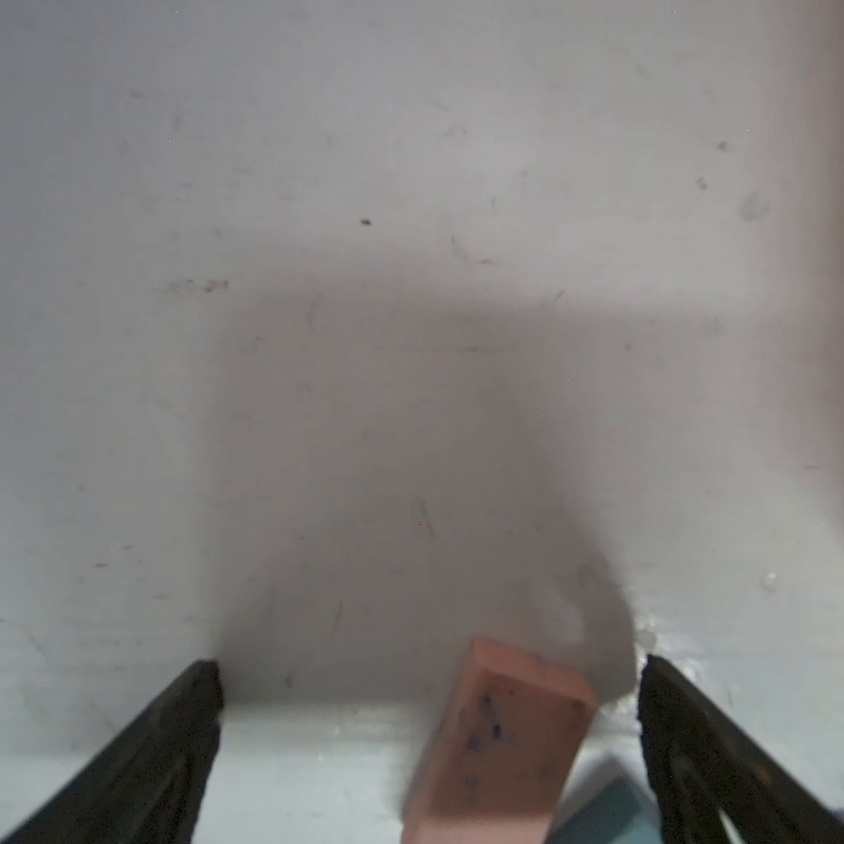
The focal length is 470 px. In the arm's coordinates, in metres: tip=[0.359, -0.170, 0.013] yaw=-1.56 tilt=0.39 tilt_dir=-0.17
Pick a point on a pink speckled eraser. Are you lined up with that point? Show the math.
Pink speckled eraser: pixel (496, 766)
Going straight down, the gripper lands at: (425, 673)
Offset right in the picture ≈ 0.013 m
Offset up in the picture ≈ -0.012 m
Picture right, in the arm's axes = (cos(yaw), sin(yaw)) = (cos(-1.56), sin(-1.56)) = (0.011, -1.000)
Picture up, in the arm's axes = (-sin(yaw), cos(yaw)) = (1.000, 0.011)
Move = offset right × picture right + offset up × picture up = 0.013 × (0.011, -1.000) + (-0.012) × (1.000, 0.011) = (-0.012, -0.013) m
Target = tip + move = (0.359, -0.170) + (-0.012, -0.013) = (0.347, -0.183) m
Length of the move = √((-0.012)² + (-0.013)²) = 0.018 m
Lined up (within 0.02 m)? 0.018 < 0.02, so yes
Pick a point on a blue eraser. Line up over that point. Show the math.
Blue eraser: pixel (618, 819)
Going straight down, the gripper lands at: (425, 673)
Offset right in the picture ≈ 0.038 m
Offset up in the picture ≈ -0.026 m
Picture right, in the arm's axes = (cos(yaw), sin(yaw)) = (cos(-1.56), sin(-1.56)) = (0.011, -1.000)
Picture up, in the arm's axes = (-sin(yaw), cos(yaw)) = (1.000, 0.011)
Move = offset right × picture right + offset up × picture up = 0.038 × (0.011, -1.000) + (-0.026) × (1.000, 0.011) = (-0.026, -0.038) m
Target = tip + move = (0.359, -0.170) + (-0.026, -0.038) = (0.333, -0.208) m
Length of the move = √((-0.026)² + (-0.038)²) = 0.046 m
Lined up already (within 0.02 m)? 0.046 ≥ 0.02, so no
